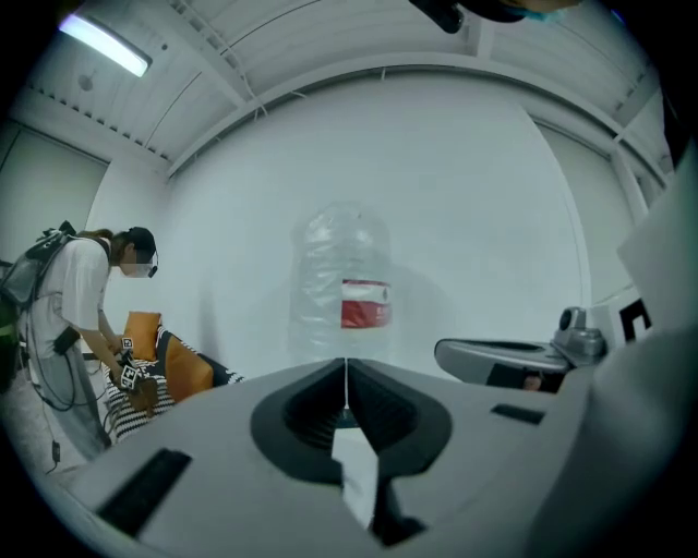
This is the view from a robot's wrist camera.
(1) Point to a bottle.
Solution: <347, 289>
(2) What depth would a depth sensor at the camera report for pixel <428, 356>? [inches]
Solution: about 20.1 in
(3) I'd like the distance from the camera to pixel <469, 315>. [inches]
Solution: about 19.4 in
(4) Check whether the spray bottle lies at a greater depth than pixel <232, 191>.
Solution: spray bottle not found
